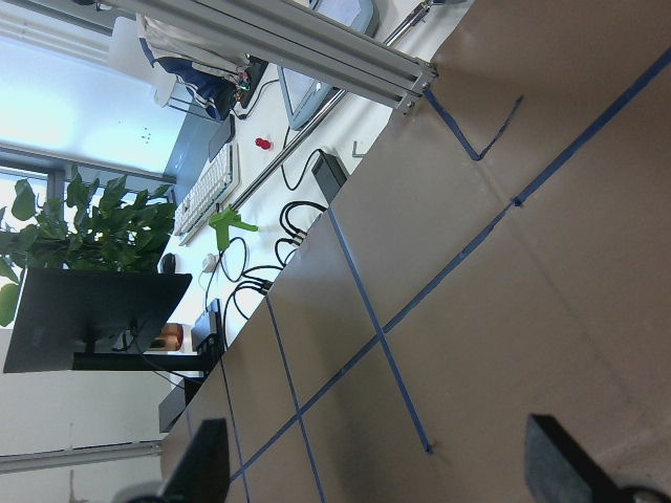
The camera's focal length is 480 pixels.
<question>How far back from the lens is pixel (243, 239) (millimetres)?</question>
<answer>About 1193 mm</answer>
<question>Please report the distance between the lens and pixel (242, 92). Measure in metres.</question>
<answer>About 1.274 m</answer>
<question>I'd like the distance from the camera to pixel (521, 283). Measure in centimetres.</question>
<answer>About 48.6 cm</answer>
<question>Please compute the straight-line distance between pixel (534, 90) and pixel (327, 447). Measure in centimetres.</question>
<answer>About 55.4 cm</answer>
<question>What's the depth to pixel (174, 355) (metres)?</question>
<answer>About 1.233 m</answer>
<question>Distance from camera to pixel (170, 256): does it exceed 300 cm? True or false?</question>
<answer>False</answer>
